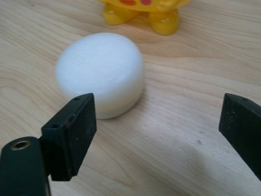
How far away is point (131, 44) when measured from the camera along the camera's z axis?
133 mm

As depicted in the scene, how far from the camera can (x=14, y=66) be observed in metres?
0.187

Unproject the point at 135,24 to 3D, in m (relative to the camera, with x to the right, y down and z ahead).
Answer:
(0.005, -0.084, 0.201)

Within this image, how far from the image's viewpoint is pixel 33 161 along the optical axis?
0.054 m

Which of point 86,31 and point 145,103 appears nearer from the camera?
point 145,103

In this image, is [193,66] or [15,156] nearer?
[15,156]

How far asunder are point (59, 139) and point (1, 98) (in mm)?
139

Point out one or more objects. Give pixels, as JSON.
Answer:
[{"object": "yellow bowl", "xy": [150, 12]}]

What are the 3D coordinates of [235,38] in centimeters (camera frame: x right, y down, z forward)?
(10.7, -6.1, 17.3)

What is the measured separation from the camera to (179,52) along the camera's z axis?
17.2 cm

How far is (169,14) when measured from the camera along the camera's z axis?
0.175 metres

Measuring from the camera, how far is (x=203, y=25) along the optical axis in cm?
18.9

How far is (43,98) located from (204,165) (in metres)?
0.141

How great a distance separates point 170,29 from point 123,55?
84 mm

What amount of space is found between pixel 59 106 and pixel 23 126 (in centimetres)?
3.2

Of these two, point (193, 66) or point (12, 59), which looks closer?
point (193, 66)

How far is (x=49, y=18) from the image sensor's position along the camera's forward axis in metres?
0.226

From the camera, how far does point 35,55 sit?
193mm
